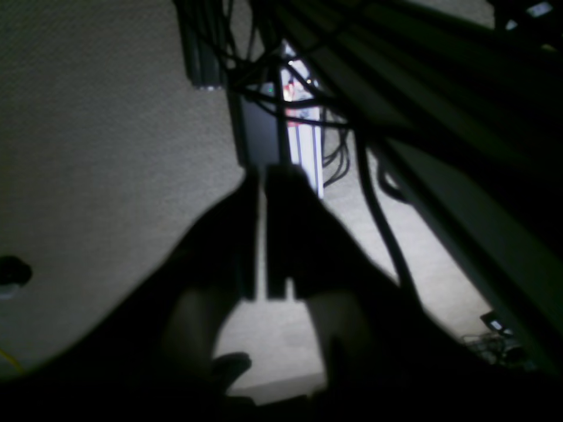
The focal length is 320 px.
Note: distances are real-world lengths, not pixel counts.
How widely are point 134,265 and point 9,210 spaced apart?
0.30 metres

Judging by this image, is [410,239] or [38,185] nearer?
[38,185]

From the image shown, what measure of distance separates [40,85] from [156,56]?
21.1 centimetres

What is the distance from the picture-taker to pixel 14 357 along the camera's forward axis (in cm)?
102.6

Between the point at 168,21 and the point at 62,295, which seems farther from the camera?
the point at 62,295

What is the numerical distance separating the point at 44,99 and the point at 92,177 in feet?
0.55

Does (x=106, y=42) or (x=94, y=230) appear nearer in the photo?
(x=106, y=42)

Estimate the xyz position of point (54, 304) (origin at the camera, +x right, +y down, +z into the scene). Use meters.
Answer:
(-0.651, 0.269, 0.893)

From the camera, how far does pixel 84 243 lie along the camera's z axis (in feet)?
2.54

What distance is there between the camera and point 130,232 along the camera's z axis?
2.538ft

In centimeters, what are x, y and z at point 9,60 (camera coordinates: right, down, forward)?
(-45.4, -25.2, 52.0)

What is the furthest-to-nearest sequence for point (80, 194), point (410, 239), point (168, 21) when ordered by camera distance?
1. point (410, 239)
2. point (80, 194)
3. point (168, 21)

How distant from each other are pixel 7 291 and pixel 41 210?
216mm

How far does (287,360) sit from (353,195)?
802 millimetres

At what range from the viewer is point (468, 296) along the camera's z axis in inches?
46.74

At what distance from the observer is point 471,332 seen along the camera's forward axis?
1350 mm

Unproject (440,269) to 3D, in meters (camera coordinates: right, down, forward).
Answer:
(0.535, 0.198, 1.075)

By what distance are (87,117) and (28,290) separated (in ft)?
1.87

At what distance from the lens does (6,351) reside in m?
1.00

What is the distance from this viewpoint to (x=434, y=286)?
44.31 inches

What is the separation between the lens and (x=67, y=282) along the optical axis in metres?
0.85

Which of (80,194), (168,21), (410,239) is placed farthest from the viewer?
(410,239)

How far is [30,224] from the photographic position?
719mm
